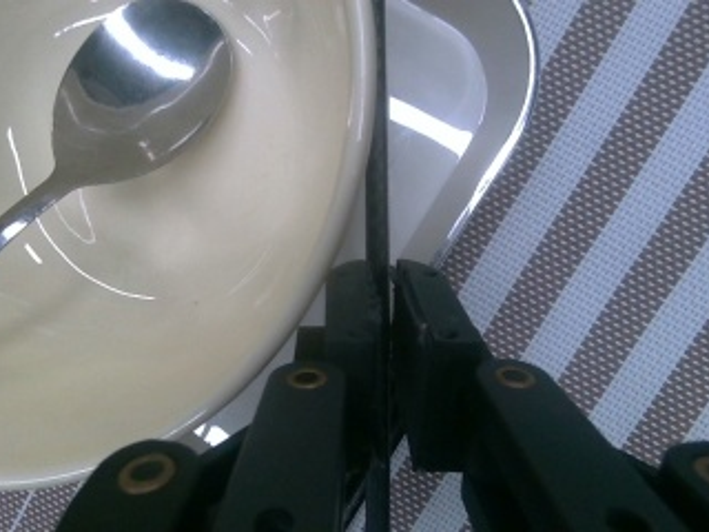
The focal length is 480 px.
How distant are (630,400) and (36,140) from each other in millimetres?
170

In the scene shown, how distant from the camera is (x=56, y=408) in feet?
0.29

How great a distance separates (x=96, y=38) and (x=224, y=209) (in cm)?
4.9

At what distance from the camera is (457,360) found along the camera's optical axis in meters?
0.07

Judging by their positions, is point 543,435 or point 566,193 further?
point 566,193

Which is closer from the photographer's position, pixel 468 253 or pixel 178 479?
pixel 178 479

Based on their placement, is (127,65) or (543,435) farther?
(127,65)

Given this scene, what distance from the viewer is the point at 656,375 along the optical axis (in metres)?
0.13

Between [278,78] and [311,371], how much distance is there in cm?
7.7

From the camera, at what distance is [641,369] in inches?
5.04

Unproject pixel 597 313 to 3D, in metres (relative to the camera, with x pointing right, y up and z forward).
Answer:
(0.063, -0.012, 0.128)

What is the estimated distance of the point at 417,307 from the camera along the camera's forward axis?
0.277 feet

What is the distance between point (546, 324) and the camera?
5.10 inches

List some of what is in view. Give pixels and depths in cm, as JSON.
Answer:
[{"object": "chopstick", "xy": [379, 167], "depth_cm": 9.8}]

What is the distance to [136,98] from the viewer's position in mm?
109

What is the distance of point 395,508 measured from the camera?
0.13 m

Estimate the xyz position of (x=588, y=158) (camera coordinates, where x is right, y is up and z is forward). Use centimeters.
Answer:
(6.0, 2.8, 12.6)

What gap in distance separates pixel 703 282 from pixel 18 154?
7.04 inches
